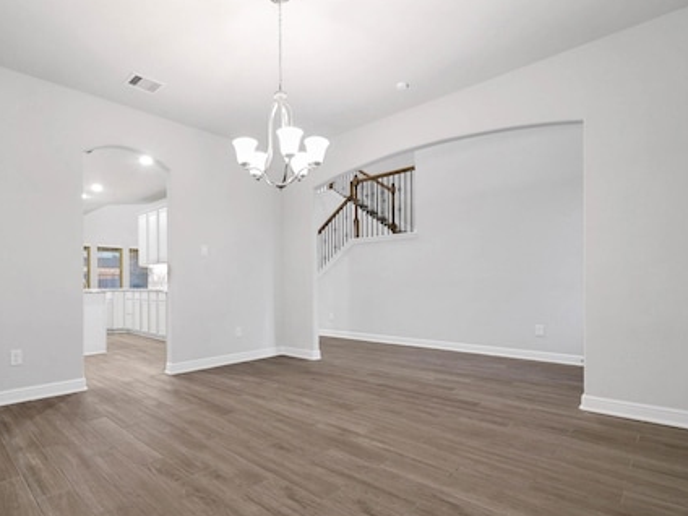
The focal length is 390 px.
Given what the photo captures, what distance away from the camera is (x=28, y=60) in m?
2.86

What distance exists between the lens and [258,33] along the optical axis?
2866 millimetres

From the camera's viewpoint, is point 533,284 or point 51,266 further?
point 533,284

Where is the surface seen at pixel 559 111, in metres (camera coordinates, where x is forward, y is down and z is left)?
(3.61, -1.16, -1.67)

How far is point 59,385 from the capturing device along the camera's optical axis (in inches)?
118

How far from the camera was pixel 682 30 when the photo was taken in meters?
3.24

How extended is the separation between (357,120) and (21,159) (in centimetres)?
338

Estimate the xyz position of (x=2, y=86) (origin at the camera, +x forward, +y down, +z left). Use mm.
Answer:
(2880, -1431, 2853)

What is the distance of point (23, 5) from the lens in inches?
91.3

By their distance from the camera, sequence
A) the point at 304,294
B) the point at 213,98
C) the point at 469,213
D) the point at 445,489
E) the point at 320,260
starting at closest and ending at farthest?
the point at 445,489 < the point at 213,98 < the point at 304,294 < the point at 469,213 < the point at 320,260

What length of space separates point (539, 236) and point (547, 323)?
114cm

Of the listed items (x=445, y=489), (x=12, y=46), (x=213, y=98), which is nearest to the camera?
(x=445, y=489)

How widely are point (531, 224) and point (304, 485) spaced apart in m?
4.92

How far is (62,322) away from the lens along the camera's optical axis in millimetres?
3087

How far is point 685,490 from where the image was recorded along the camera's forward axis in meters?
2.10

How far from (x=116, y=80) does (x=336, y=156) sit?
2619 millimetres

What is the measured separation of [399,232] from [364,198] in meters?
1.31

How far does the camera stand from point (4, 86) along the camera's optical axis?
2.89m

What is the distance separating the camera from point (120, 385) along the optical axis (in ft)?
11.2

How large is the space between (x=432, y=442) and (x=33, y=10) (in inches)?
151

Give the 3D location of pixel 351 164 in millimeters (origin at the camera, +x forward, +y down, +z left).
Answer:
(4876, -1104, -23)

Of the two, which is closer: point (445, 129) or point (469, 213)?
point (445, 129)

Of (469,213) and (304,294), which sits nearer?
(304,294)
